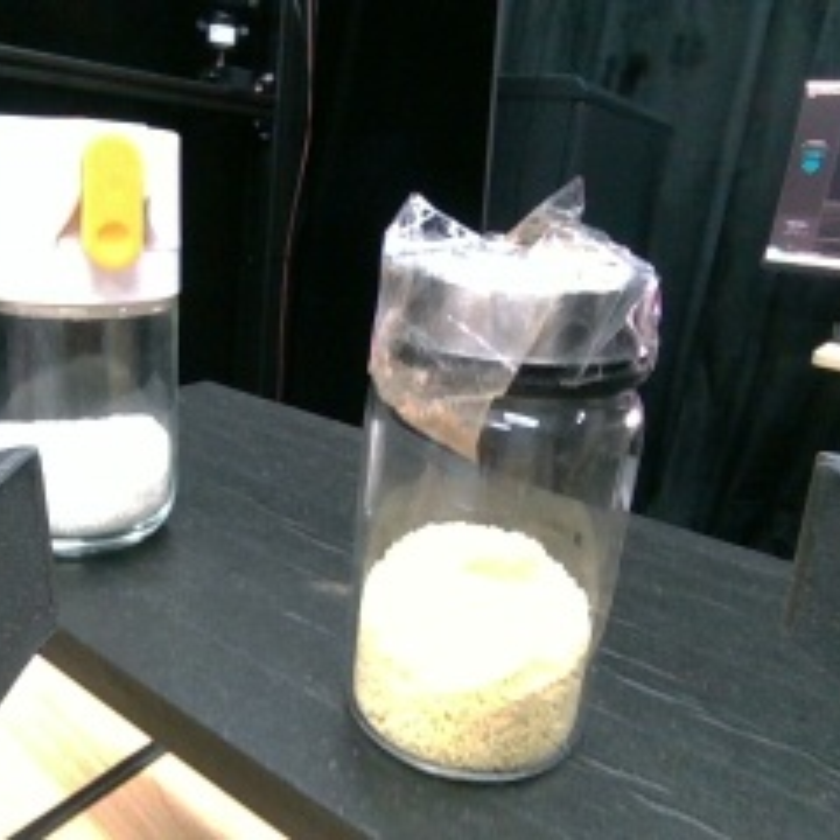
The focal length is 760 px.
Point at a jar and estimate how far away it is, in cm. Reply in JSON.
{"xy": [75, 180], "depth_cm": 19.2}
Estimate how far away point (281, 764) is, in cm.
16.4
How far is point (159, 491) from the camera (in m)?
0.25
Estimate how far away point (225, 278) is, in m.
1.48
